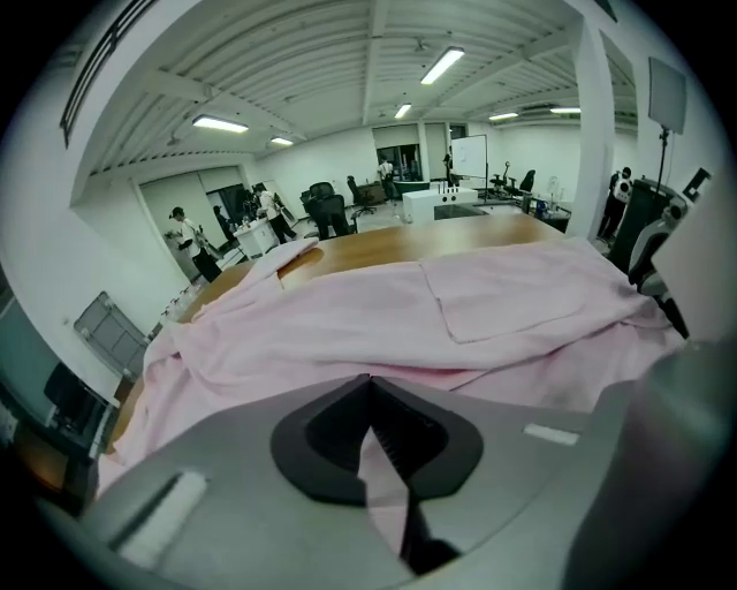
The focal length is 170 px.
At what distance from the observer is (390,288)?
204 mm

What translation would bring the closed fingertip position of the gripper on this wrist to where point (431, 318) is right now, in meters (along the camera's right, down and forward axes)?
(0.056, -0.027, 0.056)

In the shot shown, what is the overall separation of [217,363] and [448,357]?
0.26 meters

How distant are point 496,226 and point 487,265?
0.23 metres

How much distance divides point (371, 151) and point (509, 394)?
21.682 ft

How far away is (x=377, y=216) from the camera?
4.51m

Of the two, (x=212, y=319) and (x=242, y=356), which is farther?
(x=212, y=319)

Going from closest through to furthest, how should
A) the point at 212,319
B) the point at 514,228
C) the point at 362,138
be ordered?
the point at 212,319
the point at 514,228
the point at 362,138

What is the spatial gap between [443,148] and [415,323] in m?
7.34

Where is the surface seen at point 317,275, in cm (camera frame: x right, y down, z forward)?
(-9.0, -2.9, 31.3)

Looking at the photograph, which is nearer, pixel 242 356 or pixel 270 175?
pixel 242 356

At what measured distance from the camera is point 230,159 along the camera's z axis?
3.39 m

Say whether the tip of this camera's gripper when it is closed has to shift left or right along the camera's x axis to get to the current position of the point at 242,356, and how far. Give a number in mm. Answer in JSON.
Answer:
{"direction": "left", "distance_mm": 153}

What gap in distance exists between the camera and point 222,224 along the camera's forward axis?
3445mm

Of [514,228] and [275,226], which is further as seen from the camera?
[275,226]

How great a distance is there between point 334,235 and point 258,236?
7.391 feet

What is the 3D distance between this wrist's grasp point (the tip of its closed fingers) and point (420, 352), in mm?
52

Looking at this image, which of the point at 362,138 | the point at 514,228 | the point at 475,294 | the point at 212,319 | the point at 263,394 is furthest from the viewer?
the point at 362,138

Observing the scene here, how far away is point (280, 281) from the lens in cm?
31.1

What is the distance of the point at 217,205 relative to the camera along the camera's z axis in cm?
326.0

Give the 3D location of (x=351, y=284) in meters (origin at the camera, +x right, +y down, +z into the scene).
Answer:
(-0.019, -0.010, 0.222)

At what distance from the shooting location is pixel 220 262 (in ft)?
10.23

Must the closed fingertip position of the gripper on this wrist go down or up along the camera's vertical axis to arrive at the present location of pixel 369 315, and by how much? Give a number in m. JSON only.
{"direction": "up", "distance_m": 0.029}

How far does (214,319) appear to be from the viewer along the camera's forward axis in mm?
233

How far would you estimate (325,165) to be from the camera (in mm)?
4901

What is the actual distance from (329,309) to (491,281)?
202 millimetres

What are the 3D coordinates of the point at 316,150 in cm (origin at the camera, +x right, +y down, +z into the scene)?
(-160.9, -454.8, 457.5)
